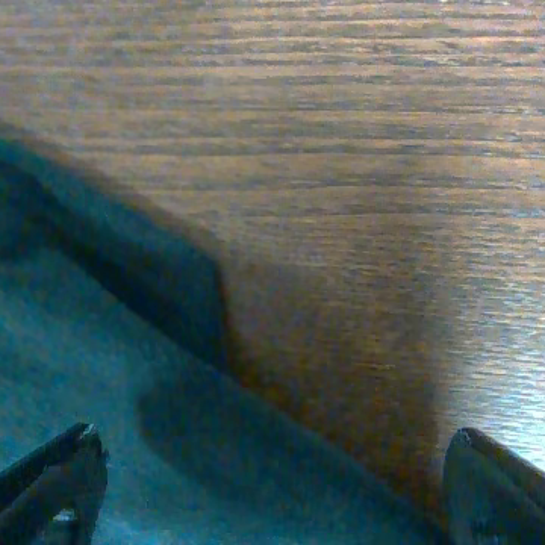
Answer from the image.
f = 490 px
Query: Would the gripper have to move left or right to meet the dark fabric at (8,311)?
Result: left
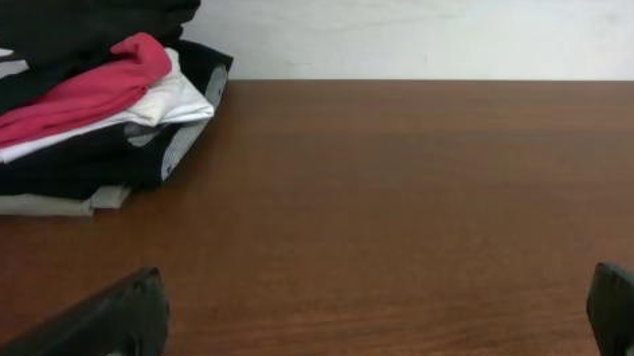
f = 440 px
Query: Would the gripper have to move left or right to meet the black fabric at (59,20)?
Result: left
